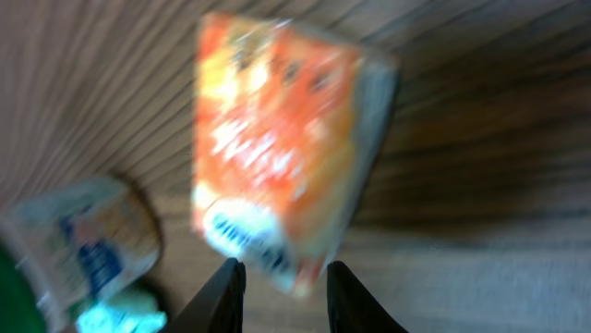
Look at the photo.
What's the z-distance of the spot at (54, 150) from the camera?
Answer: 0.213 m.
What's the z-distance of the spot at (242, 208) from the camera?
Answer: 0.088 m.
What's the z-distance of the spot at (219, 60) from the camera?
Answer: 0.081 m.
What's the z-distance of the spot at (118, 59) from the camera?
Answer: 0.146 m.
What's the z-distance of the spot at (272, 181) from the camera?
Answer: 0.080 m.
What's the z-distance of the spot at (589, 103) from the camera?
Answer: 0.068 m.
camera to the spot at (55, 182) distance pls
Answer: 0.228 m.
